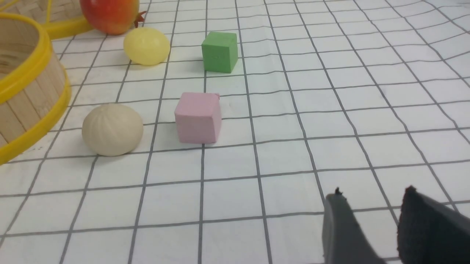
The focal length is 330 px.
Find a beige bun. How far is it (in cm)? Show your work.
Location: (112, 128)
Endpoints: (112, 103), (112, 156)
Span in pixels = 156 − 103 = 53 px
Real span ≈ 4.7 cm
Distance = focal length × real span / span in pixels = 330 × 4.7 / 53 = 29.3 cm
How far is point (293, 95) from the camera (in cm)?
36.0
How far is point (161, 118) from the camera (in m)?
0.343
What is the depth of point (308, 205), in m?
0.256
